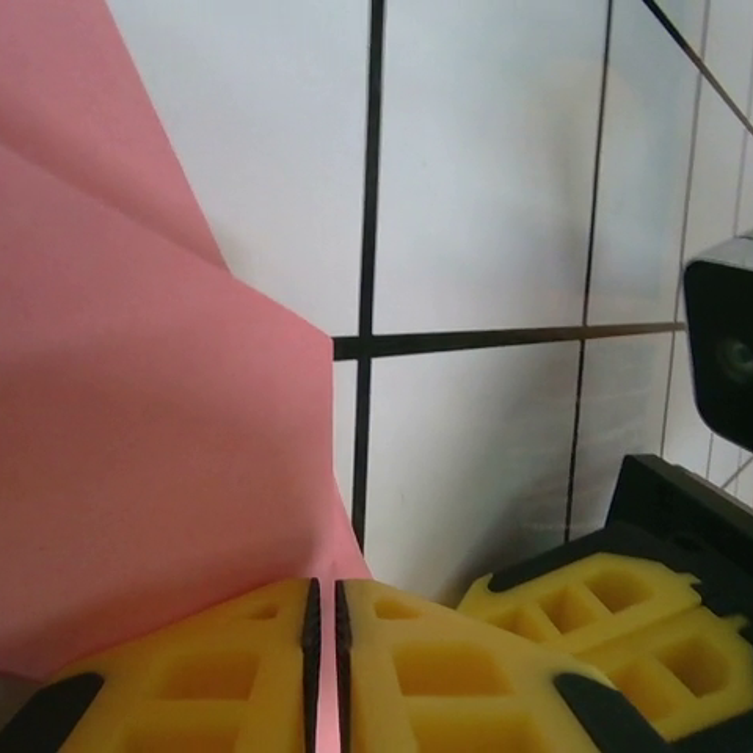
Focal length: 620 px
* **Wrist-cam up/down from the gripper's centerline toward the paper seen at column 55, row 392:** up
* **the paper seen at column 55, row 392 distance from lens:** 6 cm
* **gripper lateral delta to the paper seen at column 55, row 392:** left by 3 cm
